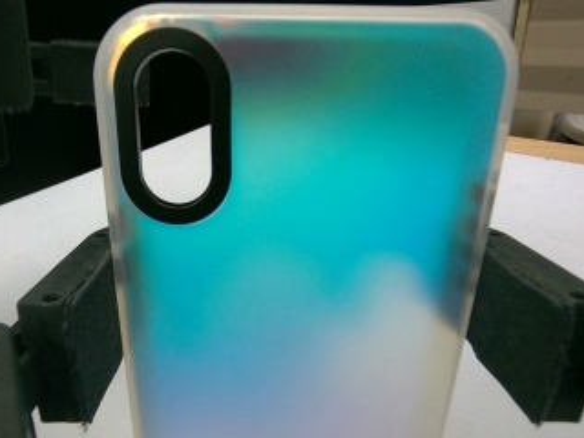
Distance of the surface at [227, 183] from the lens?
6.4 cm
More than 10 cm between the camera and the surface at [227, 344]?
no
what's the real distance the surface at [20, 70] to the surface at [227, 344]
7.1 cm
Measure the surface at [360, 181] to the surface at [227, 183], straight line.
2.2 cm
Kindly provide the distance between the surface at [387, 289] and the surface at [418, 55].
4.0 cm
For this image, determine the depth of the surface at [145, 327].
7.3 cm
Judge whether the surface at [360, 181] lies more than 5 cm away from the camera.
yes
